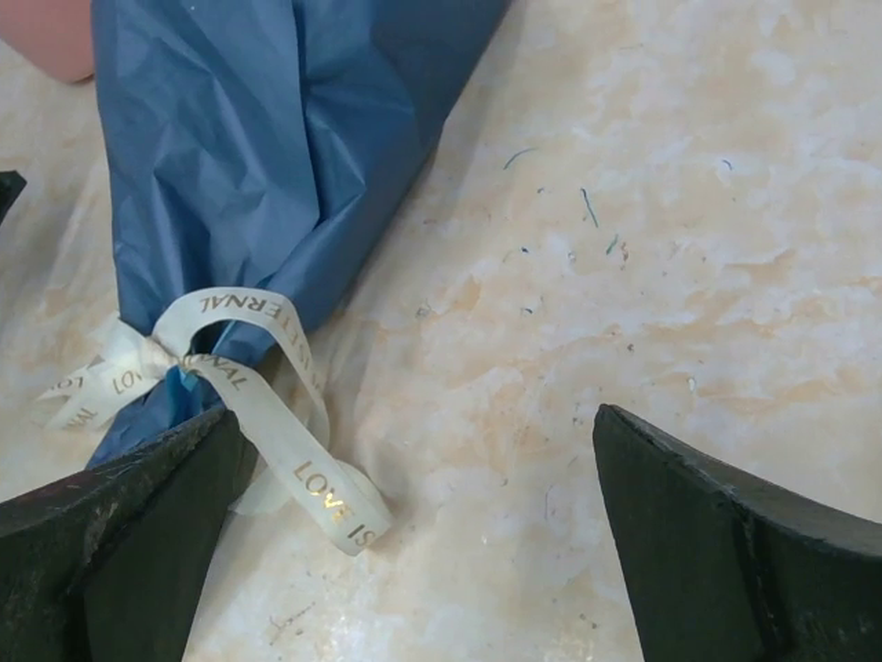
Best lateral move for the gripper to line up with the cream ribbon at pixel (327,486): left.
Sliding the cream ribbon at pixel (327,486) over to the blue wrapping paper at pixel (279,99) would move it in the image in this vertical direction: up.
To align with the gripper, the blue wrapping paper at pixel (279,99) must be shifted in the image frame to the right.
